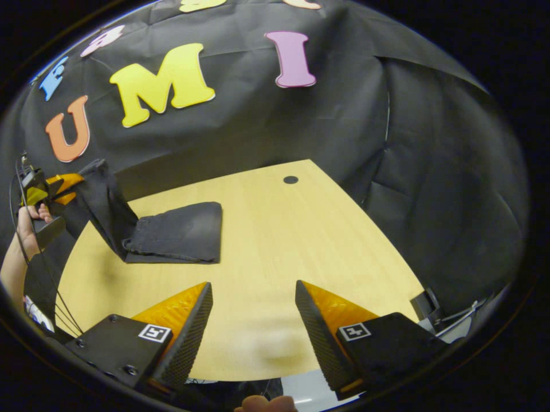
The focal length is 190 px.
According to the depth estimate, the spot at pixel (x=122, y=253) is 37.8 centimetres from the camera.
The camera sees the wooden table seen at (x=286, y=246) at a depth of 42.0 centimetres.
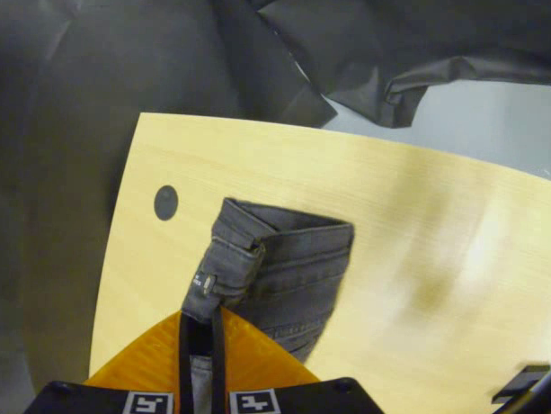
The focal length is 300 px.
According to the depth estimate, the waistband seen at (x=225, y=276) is 14.7 centimetres from the camera.
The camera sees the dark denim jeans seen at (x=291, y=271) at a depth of 19.8 centimetres.
